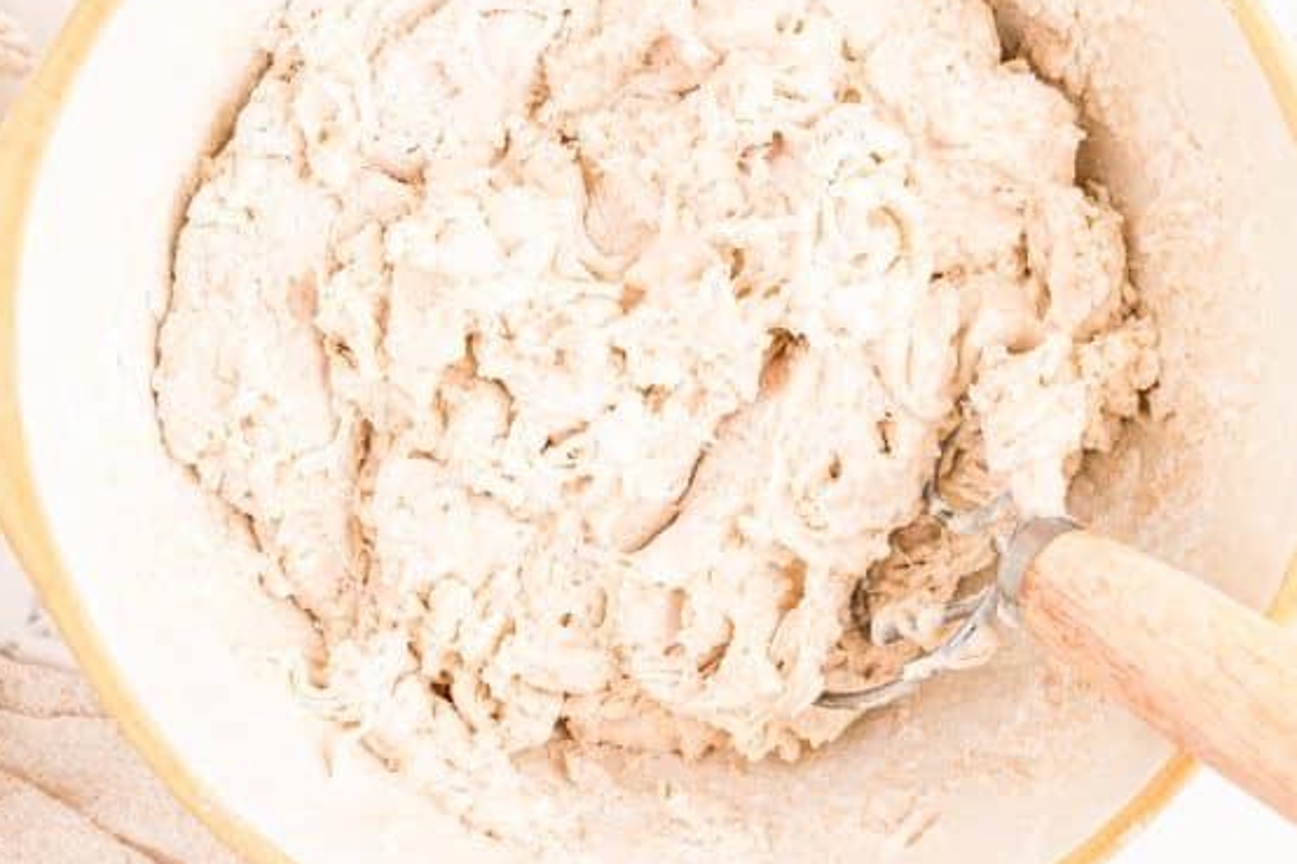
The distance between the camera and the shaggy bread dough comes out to 679 mm.
